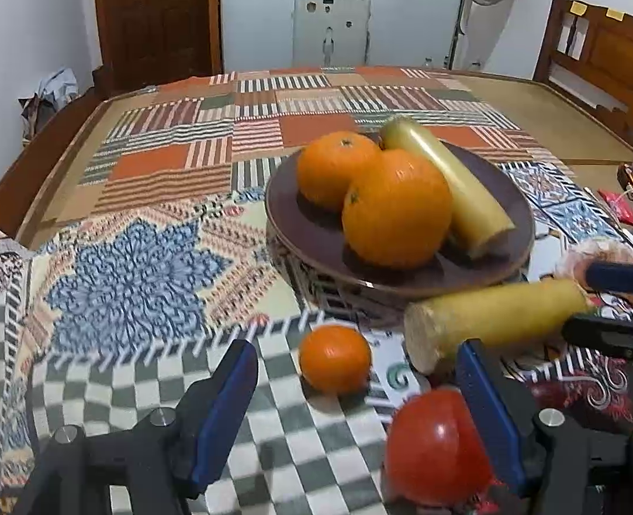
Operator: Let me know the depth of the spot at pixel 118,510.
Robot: 5 inches
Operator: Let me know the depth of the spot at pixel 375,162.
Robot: 7 inches
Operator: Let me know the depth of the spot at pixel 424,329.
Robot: 6 inches
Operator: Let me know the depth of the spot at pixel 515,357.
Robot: 7 inches
